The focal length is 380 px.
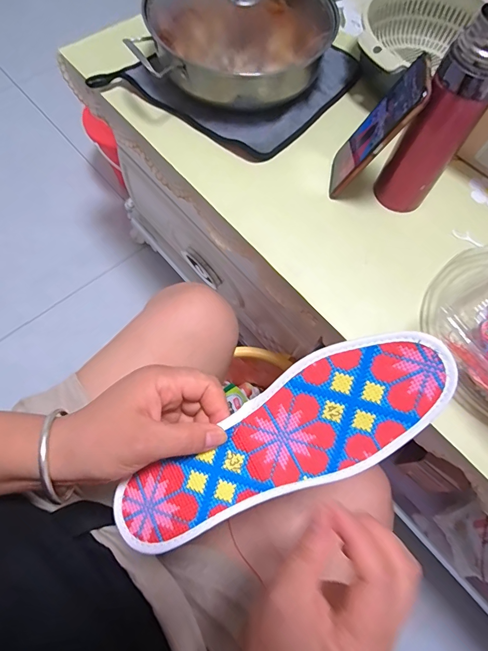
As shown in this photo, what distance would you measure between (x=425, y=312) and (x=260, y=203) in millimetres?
252

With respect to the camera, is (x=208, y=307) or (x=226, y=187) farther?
(x=226, y=187)

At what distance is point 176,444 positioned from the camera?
250mm

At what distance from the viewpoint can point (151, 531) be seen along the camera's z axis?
0.27 metres

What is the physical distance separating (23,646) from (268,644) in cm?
14.9

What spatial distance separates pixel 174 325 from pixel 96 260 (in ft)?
2.87

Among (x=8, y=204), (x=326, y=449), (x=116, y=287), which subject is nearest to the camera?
(x=326, y=449)

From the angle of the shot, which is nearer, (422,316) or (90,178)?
(422,316)

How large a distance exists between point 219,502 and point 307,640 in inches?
3.67

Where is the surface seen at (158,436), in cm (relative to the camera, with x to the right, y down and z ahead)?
(-5.6, 7.2, 24.7)

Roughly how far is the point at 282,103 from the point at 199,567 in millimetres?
605

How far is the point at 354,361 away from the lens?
0.841 ft

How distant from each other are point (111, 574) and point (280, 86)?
23.77 inches

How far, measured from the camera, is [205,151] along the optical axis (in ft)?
1.75

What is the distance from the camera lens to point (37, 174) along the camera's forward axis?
3.822 ft

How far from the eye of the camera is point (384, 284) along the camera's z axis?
472mm

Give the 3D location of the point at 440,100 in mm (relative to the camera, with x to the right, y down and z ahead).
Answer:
(202, -231, 392)

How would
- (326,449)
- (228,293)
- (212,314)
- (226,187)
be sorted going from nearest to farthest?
(326,449), (212,314), (226,187), (228,293)

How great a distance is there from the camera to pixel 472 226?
513 mm

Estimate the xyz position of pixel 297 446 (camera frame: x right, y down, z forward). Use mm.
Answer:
(37, 85, 268)

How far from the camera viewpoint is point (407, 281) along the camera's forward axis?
47.3 cm

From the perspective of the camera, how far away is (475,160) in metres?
0.54
